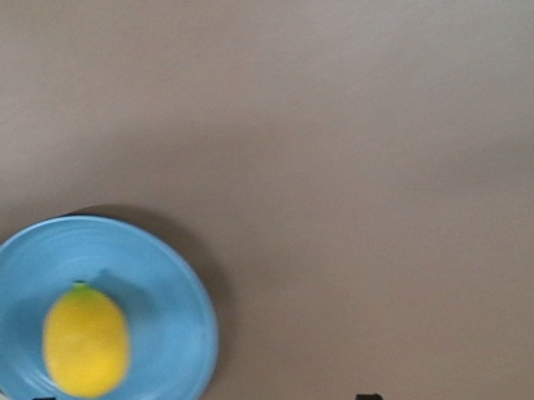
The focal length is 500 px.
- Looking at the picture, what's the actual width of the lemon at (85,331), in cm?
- Looks like 6.0 centimeters.
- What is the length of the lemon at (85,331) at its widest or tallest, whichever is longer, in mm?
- I'd guess 85 millimeters.
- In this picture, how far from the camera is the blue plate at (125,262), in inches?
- The camera is 15.8 inches from the blue plate at (125,262).
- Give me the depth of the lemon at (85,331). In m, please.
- I'd say 0.363 meters.
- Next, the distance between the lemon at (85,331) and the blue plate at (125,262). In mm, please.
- Approximately 64 millimeters.
